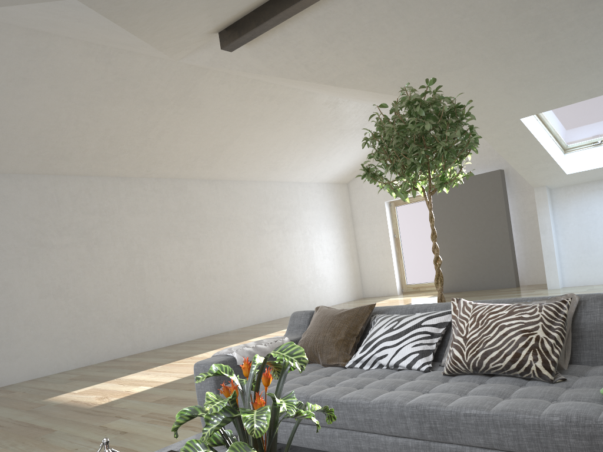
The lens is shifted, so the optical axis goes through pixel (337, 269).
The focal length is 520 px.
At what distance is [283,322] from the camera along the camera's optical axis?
9540 millimetres

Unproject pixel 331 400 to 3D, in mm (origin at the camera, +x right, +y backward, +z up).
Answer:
(-28, -2309, -580)

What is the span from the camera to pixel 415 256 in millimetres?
11781

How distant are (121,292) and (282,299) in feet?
11.1

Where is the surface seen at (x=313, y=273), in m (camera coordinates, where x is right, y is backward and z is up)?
(-0.52, -11.32, -0.10)

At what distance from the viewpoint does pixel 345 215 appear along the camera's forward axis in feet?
40.6

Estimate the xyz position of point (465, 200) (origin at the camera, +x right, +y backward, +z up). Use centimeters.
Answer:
(252, -1030, 135)

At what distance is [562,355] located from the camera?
2.21 m

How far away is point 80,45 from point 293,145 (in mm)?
4478

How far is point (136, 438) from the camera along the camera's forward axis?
353cm

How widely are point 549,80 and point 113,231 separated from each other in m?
6.40

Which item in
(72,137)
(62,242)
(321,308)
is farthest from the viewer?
(62,242)

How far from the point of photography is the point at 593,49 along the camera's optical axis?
18.0 feet

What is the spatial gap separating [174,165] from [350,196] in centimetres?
497

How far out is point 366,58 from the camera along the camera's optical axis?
599 cm

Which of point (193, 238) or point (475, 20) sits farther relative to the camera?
point (193, 238)

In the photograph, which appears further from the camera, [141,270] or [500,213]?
[500,213]

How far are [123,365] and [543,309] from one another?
6.23 m

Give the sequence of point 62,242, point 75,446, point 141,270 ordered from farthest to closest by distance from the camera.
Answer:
point 141,270, point 62,242, point 75,446

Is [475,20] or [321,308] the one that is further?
[475,20]

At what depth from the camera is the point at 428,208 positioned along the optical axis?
131 inches

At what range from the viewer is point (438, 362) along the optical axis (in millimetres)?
2675

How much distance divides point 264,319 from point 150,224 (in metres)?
2.88
